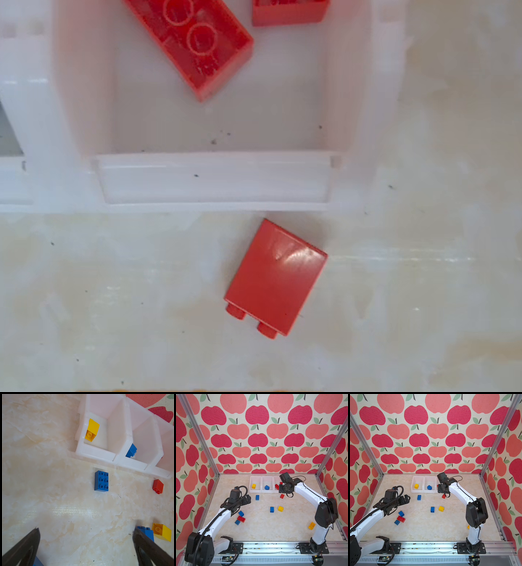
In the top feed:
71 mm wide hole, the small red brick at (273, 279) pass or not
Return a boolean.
True
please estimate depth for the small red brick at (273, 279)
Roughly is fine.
213 mm.
